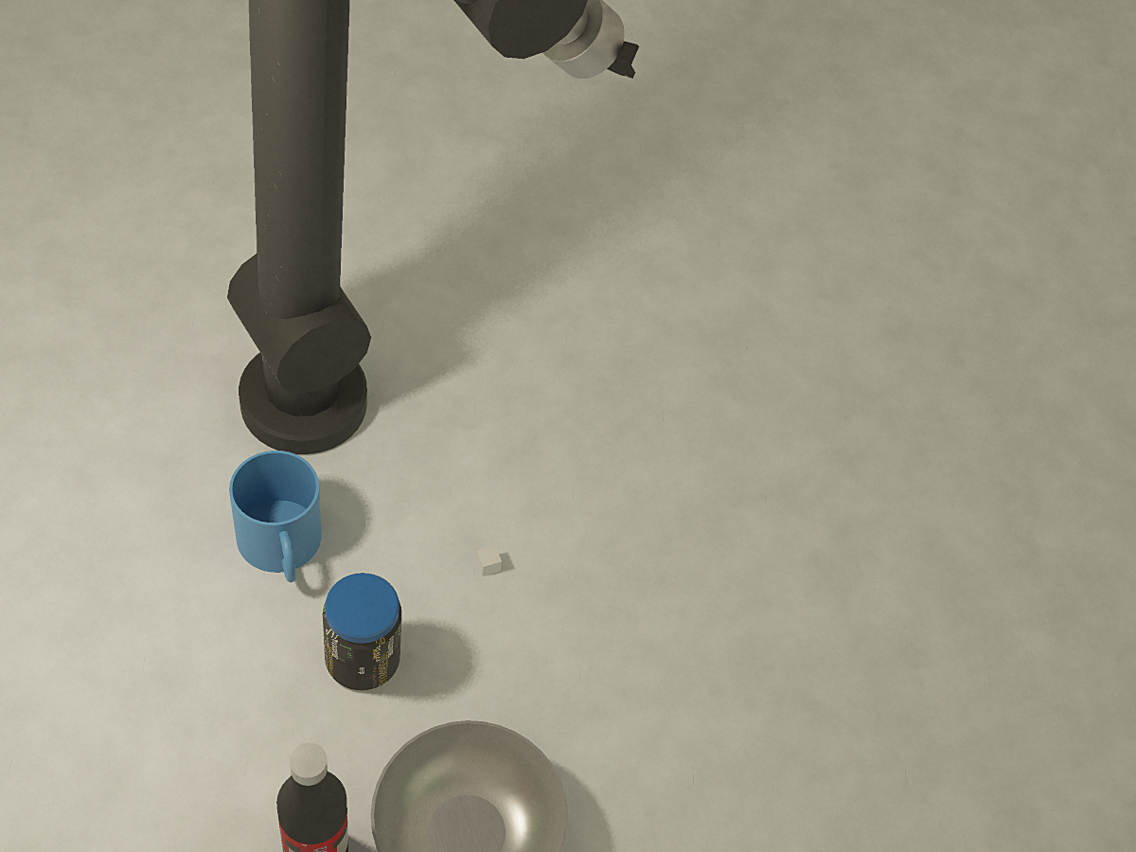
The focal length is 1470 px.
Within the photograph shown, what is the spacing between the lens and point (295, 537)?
1.503 metres

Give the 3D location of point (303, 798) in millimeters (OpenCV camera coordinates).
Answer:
(-220, 310, 1226)

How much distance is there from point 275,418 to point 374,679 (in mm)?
328

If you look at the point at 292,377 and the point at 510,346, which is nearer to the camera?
the point at 292,377

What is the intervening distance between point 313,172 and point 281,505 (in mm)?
419

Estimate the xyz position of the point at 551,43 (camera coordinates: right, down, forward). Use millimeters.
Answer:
(-15, -356, 1369)

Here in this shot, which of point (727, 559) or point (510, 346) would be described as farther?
point (510, 346)

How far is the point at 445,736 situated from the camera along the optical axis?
142.2 centimetres

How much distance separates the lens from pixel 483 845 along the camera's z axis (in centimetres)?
140.4

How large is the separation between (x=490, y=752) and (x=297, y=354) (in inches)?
17.39

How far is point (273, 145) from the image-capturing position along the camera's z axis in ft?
4.270

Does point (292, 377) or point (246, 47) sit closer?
point (292, 377)

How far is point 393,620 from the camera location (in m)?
1.403

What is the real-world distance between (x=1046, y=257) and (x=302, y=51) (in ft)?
3.677

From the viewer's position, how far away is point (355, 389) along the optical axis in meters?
1.652

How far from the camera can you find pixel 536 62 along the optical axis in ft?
6.705

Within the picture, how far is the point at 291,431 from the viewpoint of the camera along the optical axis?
161.1 centimetres
